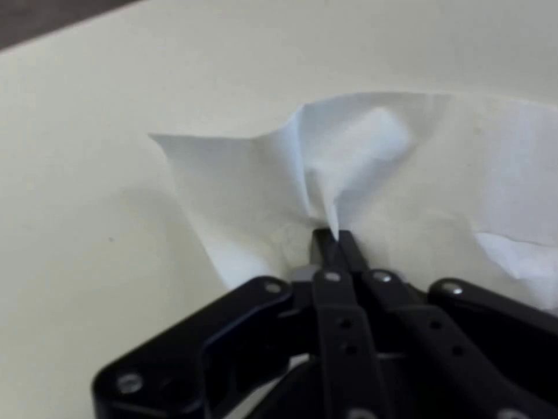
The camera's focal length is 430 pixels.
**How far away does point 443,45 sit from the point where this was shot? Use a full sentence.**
From where the picture was taken, point 443,45 is about 17.4 cm away.

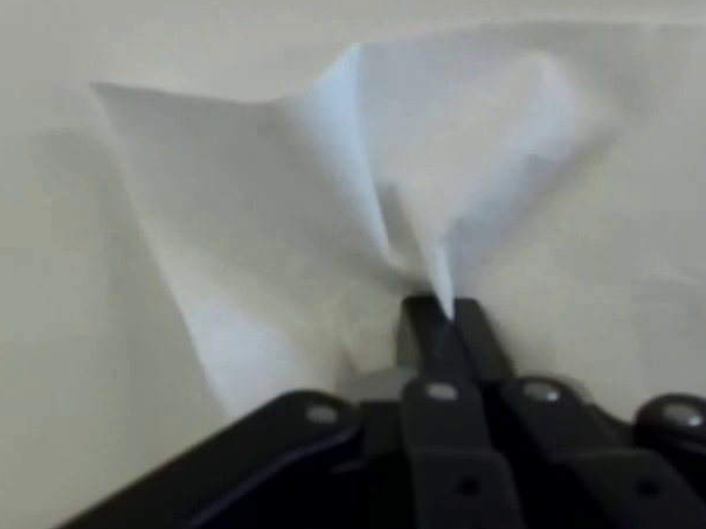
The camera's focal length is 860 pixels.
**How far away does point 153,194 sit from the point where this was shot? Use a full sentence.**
From where the picture was taken, point 153,194 is about 16.3 cm away.

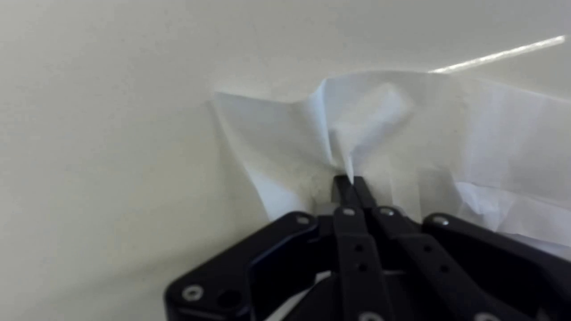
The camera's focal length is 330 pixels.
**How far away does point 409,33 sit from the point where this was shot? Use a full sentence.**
From where the picture was taken, point 409,33 is about 16.1 cm away.

